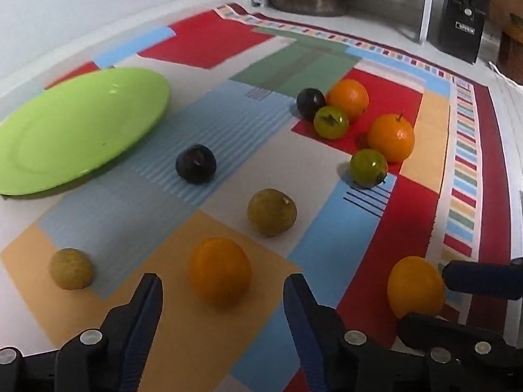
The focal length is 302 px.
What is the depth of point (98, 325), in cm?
14.8
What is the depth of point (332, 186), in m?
0.204
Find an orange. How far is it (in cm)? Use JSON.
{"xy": [220, 272], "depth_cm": 13.8}
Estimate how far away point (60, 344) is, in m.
0.140
